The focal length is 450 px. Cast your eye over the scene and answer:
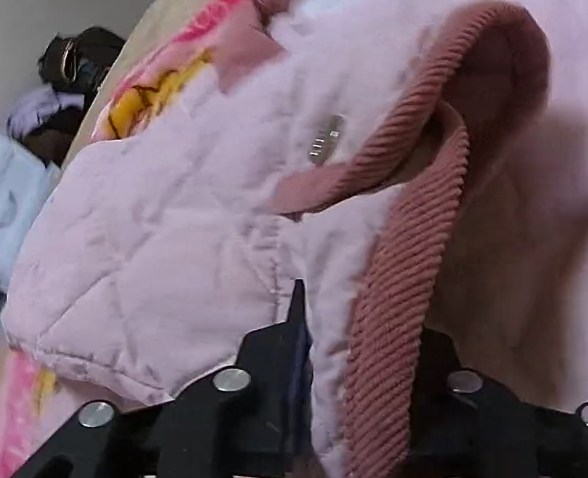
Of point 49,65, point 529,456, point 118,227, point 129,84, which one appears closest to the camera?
point 529,456

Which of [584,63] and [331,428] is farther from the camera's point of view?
[584,63]

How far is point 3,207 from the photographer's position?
1.371 m

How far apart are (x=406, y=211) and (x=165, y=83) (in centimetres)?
56.0

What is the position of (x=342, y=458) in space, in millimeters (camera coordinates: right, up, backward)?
(8, -40, -74)

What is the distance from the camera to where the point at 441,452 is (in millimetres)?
68

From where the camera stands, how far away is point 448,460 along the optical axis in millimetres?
68

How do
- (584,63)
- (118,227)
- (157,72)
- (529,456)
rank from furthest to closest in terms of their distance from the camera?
(157,72)
(118,227)
(584,63)
(529,456)

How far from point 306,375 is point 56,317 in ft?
0.610

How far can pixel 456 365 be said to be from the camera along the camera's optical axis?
8.6cm

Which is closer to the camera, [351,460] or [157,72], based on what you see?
[351,460]

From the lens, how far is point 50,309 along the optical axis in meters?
0.226

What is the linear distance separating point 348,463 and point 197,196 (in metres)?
0.136

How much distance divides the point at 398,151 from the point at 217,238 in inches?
3.48

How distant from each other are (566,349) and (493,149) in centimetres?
6.1

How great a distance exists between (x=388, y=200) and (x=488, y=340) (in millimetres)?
63

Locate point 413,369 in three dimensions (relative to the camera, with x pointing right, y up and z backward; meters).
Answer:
(0.021, -0.024, -0.076)

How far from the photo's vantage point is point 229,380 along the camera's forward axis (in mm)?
82

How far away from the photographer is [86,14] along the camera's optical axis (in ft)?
7.805

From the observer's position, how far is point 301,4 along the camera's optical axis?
0.359 metres

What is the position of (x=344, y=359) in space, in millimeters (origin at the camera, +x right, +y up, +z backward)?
(9, -23, -80)

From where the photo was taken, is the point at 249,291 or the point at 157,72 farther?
the point at 157,72

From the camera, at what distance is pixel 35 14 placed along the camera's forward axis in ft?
6.710
